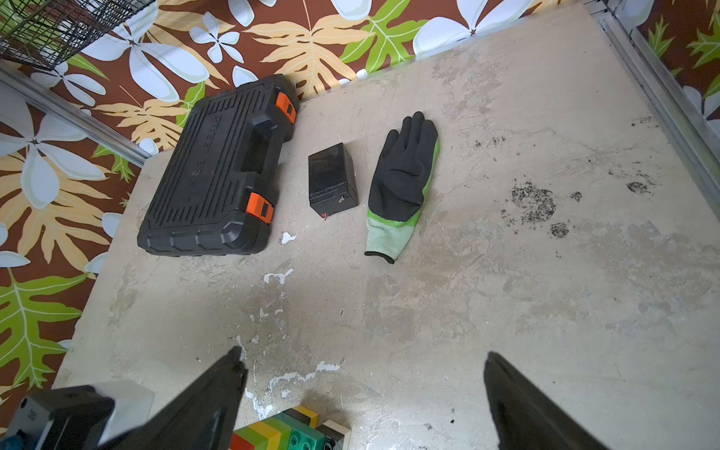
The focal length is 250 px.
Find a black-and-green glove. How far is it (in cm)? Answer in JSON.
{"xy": [403, 171], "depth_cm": 40.1}
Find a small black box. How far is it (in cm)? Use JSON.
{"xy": [331, 188], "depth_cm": 40.3}
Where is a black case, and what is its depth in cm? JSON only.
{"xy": [236, 132], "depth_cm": 50.8}
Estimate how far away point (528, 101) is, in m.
0.392
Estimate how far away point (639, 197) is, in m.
0.295
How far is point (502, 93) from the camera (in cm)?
41.4
